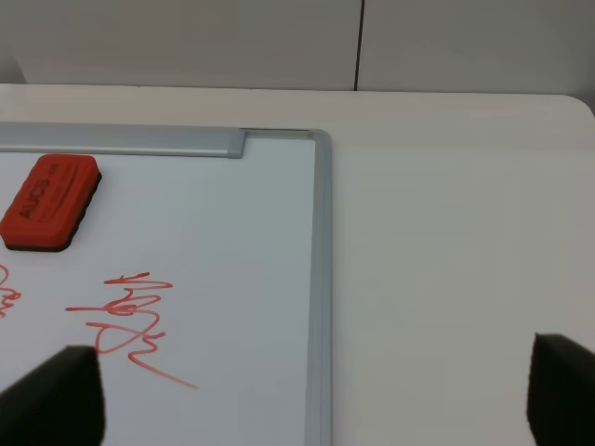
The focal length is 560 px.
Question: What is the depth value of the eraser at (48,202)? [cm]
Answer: 49.9cm

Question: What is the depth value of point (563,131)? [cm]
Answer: 60.6cm

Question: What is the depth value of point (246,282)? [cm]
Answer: 46.1cm

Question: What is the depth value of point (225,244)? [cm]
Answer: 48.9cm

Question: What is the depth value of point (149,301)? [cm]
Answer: 44.8cm

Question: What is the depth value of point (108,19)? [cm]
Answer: 60.4cm

